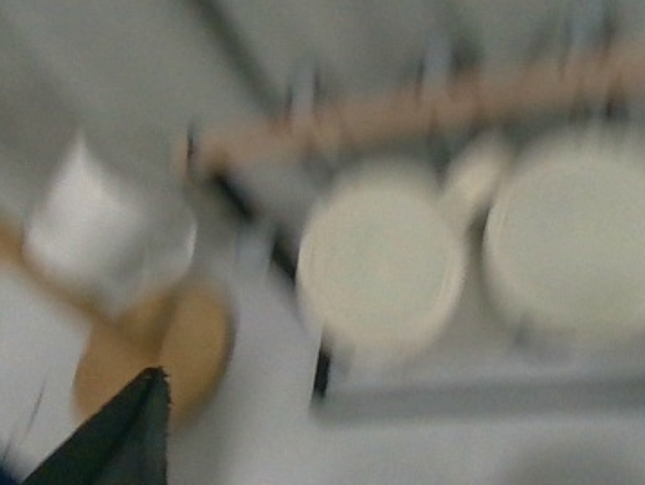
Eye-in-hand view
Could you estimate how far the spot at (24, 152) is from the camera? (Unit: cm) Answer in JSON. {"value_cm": 47.5}
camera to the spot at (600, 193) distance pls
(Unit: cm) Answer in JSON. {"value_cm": 23.1}
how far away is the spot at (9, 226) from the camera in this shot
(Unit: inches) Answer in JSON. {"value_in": 15.6}
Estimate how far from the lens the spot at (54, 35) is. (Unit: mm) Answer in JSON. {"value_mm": 377}
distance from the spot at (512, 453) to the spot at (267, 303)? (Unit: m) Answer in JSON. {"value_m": 0.189}
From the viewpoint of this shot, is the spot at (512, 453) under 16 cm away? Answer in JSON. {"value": false}
